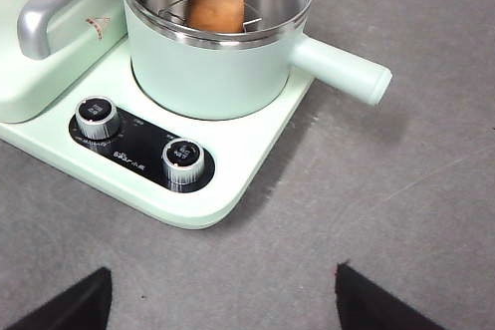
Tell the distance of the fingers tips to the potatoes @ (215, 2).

291 millimeters, roughly.

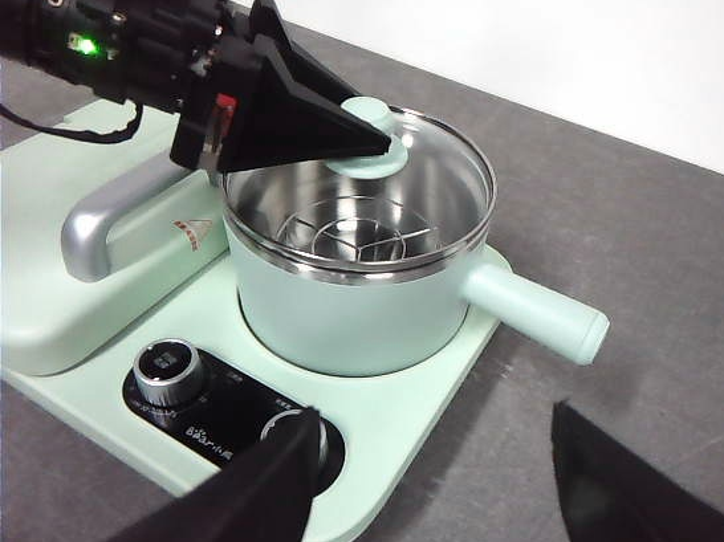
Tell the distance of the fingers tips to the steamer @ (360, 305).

191 millimeters, roughly.

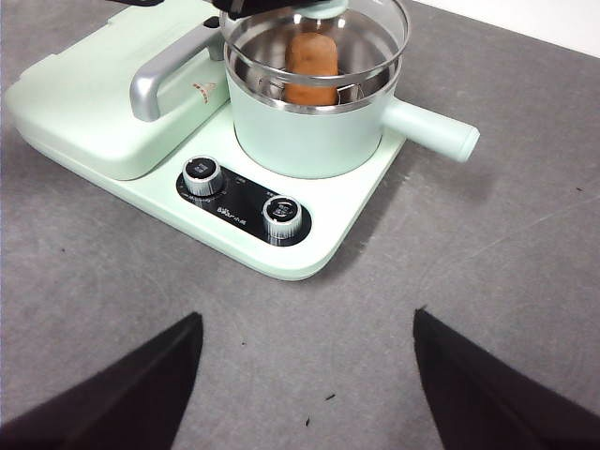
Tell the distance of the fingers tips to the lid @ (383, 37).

339 millimeters, roughly.

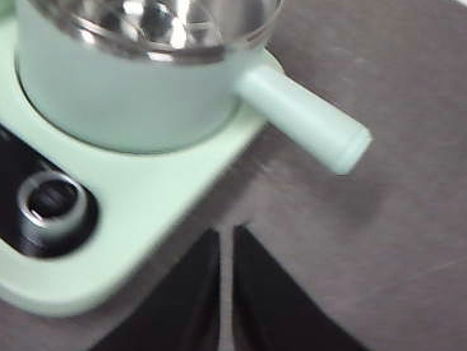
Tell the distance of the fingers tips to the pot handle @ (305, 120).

207 millimeters, roughly.

